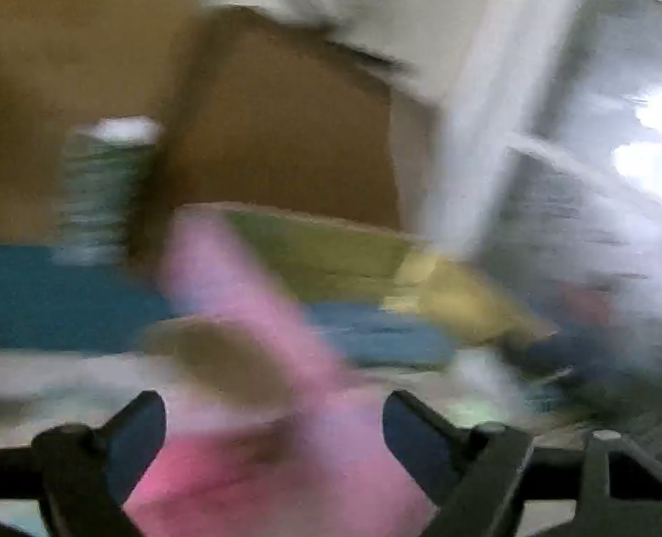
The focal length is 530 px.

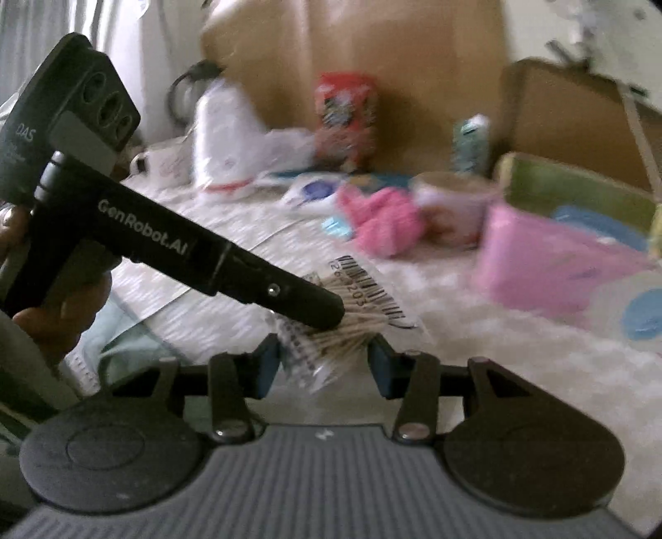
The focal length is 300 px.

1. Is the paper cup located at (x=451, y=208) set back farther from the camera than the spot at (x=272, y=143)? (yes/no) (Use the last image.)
No
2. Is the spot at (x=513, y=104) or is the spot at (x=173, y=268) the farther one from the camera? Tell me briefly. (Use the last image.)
The spot at (x=513, y=104) is more distant.
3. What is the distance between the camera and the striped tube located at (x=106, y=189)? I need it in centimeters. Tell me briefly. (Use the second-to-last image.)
About 40.4 centimeters from the camera.
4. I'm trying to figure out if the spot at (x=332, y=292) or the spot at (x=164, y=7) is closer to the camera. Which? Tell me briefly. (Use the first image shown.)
Looks like the spot at (x=164, y=7).
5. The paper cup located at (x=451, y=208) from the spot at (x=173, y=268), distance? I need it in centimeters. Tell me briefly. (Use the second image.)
Approximately 23.4 centimeters.
